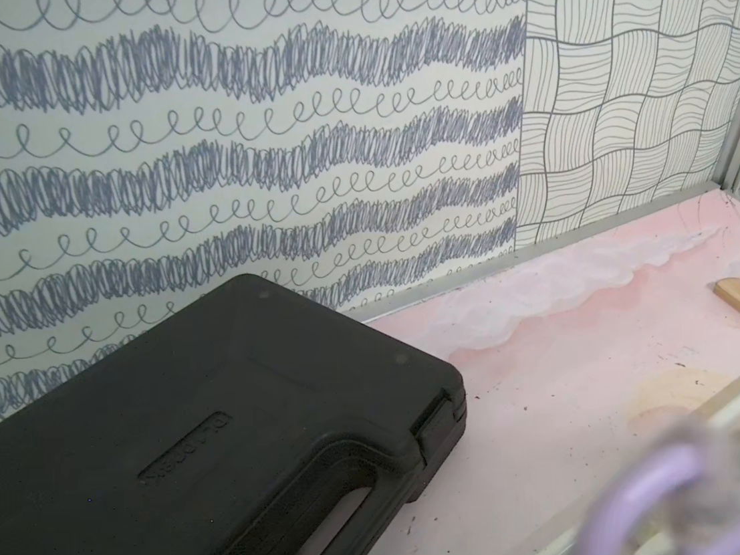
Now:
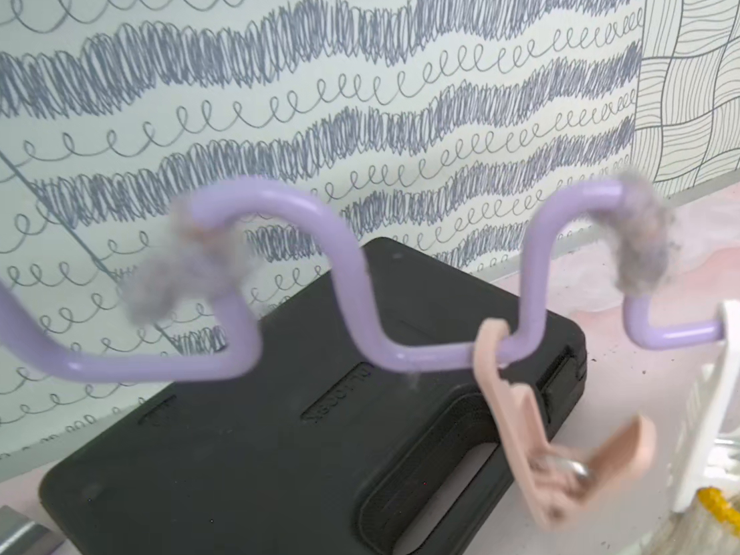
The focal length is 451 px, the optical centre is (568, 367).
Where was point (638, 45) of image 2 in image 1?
[519, 100]
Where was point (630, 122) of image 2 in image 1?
[515, 168]
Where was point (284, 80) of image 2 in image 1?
[126, 109]
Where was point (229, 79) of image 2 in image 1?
[54, 104]
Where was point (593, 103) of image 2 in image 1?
[477, 149]
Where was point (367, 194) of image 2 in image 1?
[231, 228]
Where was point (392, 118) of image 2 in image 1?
[258, 153]
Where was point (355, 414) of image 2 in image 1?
[205, 470]
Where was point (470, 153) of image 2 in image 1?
[349, 191]
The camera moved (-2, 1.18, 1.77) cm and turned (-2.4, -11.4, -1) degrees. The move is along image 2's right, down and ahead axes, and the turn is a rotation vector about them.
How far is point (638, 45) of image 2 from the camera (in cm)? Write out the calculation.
Same point in image 1: (519, 100)
Lens distortion: small, but non-square pixels can throw off triangulation
Depth by eye ≈ 38.0 cm
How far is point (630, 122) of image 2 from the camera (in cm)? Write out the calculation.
Same point in image 1: (515, 168)
Lens distortion: small, but non-square pixels can throw off triangulation
Depth by eye ≈ 42.3 cm
